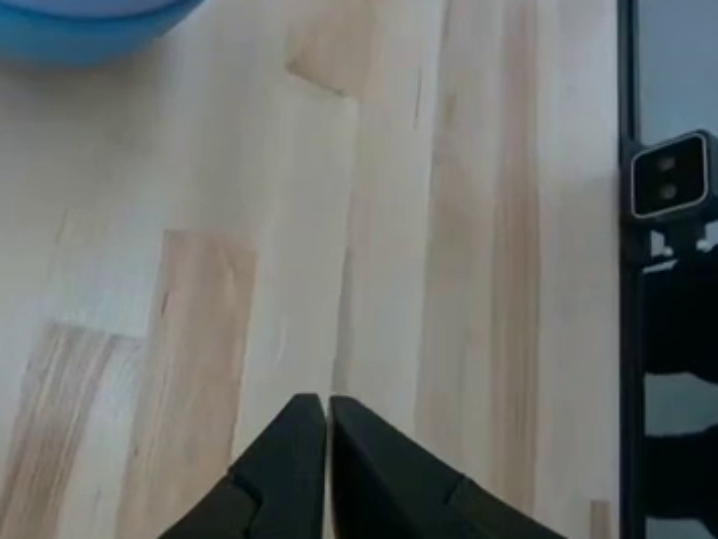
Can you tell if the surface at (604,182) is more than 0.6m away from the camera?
No
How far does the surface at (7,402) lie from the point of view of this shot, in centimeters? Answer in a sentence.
Seen from the camera, the surface at (7,402) lies at a depth of 22.3cm.
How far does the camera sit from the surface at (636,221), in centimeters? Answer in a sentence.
The camera is separated from the surface at (636,221) by 41.2cm.
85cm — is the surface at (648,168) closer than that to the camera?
Yes
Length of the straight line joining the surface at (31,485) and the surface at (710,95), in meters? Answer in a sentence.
The direct distance between the surface at (31,485) and the surface at (710,95) works out to 2.228m.
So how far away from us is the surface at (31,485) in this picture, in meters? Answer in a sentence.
Measured from the camera, the surface at (31,485) is 0.221m away.
